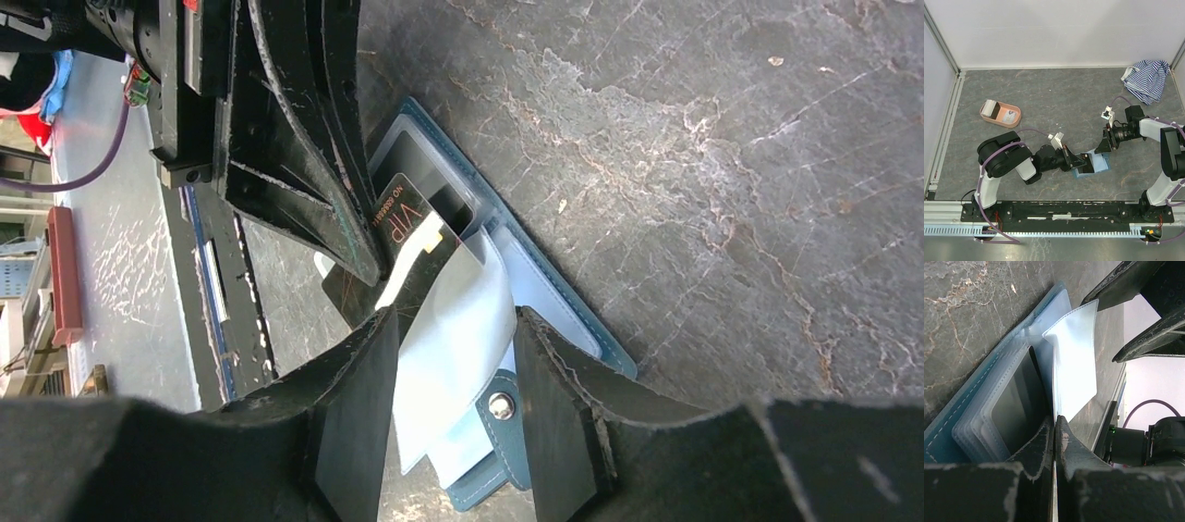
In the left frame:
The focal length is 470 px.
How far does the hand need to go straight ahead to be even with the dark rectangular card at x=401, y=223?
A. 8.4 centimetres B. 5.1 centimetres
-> B
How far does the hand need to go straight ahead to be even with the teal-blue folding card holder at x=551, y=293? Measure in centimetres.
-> 1.8 centimetres
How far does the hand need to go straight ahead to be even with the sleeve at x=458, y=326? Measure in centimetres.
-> 0.9 centimetres
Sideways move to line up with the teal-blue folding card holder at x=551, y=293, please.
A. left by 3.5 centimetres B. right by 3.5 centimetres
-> B
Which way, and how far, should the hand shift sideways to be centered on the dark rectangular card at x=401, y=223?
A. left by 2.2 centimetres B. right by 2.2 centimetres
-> A
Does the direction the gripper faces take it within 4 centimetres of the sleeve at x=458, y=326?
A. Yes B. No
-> A
